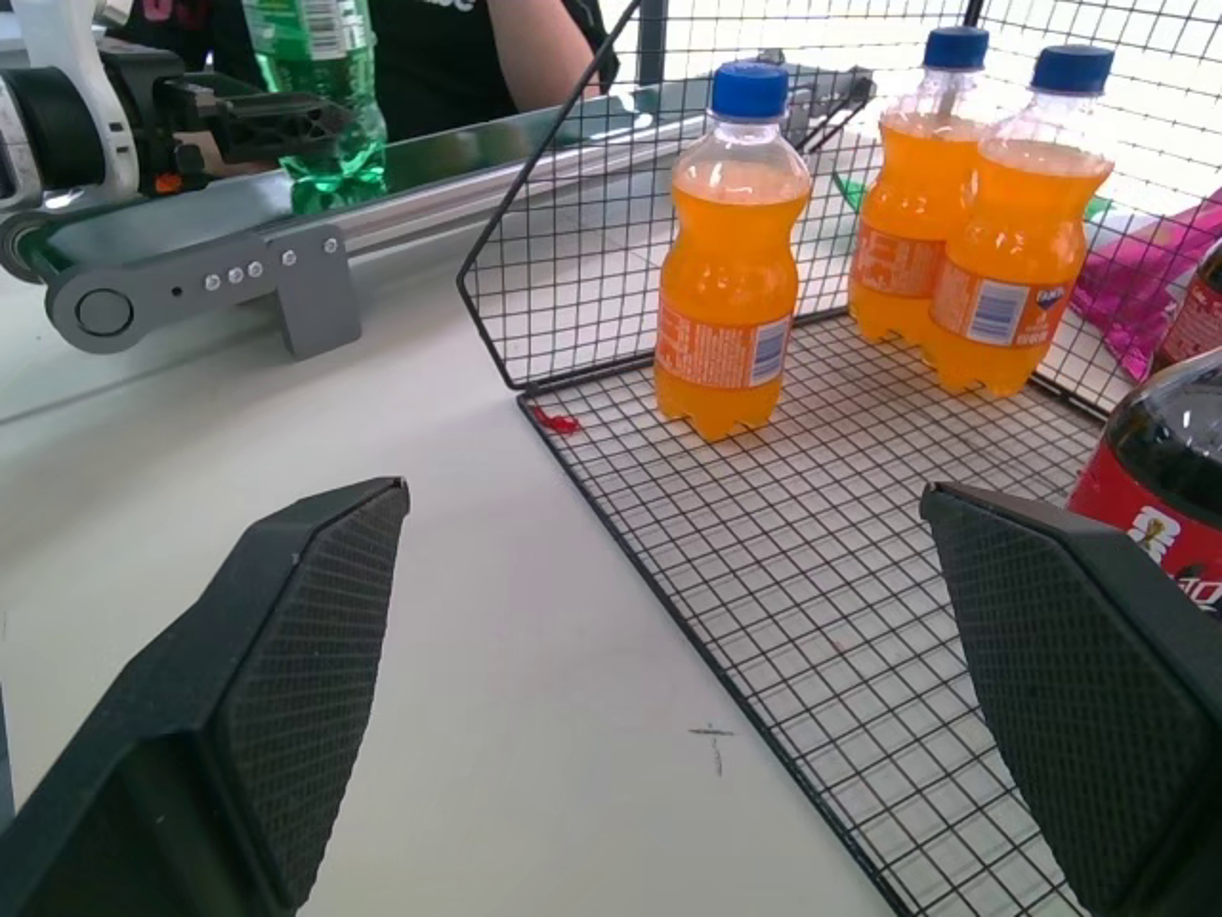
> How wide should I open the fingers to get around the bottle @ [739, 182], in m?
For the bottle @ [739, 182], the width is 0.049 m.
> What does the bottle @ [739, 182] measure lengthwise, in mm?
Measured along its longest side, the bottle @ [739, 182] is about 160 mm.
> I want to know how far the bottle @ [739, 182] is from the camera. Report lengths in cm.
The bottle @ [739, 182] sits 29.4 cm from the camera.
